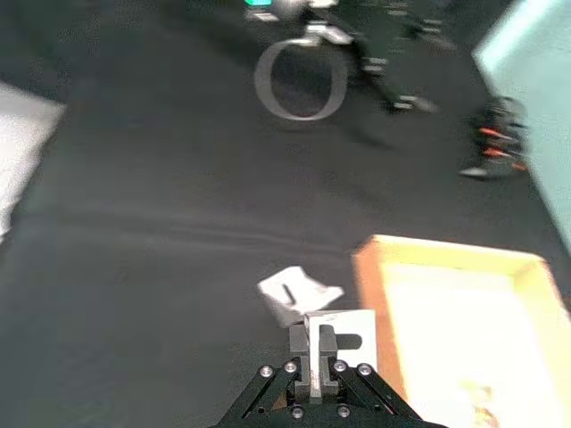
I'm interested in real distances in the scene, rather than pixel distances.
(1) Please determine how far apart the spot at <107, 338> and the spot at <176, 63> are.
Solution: 27.8 centimeters.
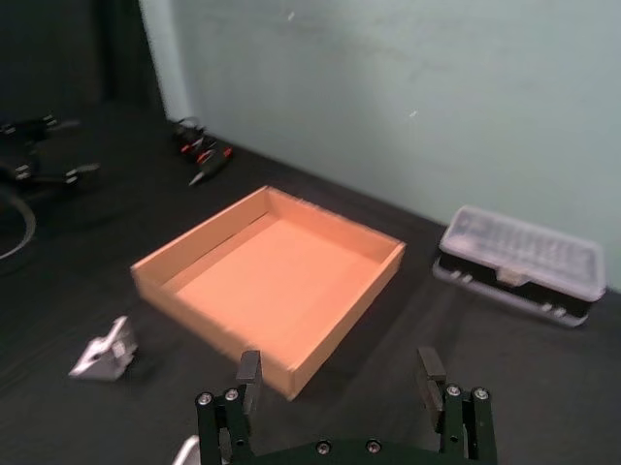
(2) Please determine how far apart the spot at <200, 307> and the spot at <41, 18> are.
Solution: 79.0 centimeters.
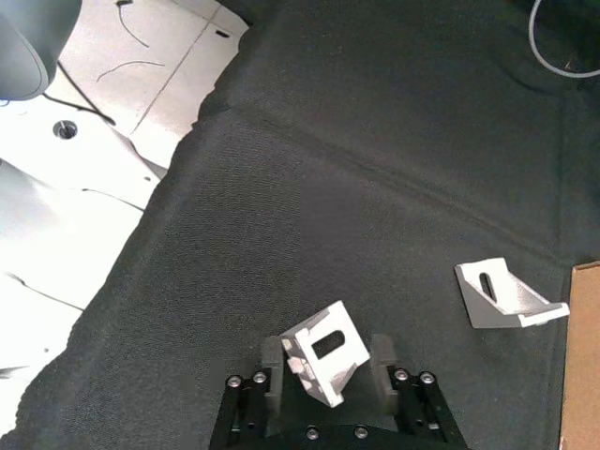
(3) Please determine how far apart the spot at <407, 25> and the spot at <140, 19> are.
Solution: 97.6 centimeters.
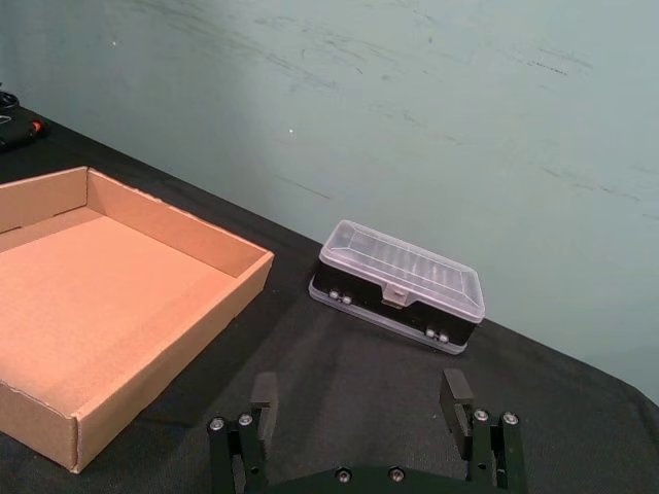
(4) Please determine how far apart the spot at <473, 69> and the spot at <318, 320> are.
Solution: 46.0 centimeters.
